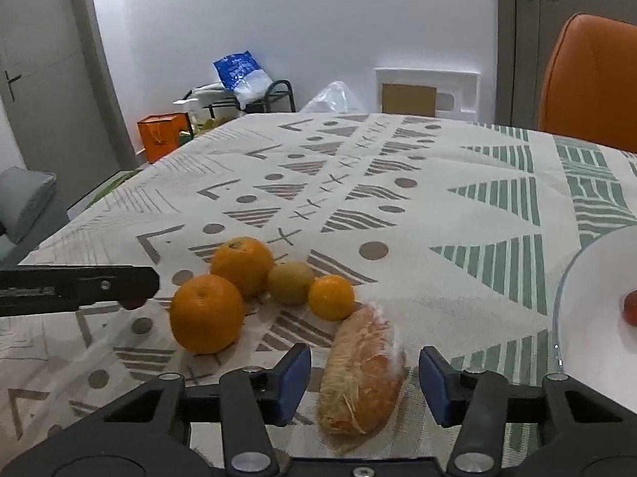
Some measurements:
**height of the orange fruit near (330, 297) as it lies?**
around 0.019 m

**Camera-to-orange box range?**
around 2.166 m

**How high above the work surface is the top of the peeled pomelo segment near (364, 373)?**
around 0.045 m

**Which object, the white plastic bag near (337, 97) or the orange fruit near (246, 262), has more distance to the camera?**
the white plastic bag

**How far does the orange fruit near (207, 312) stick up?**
around 0.032 m

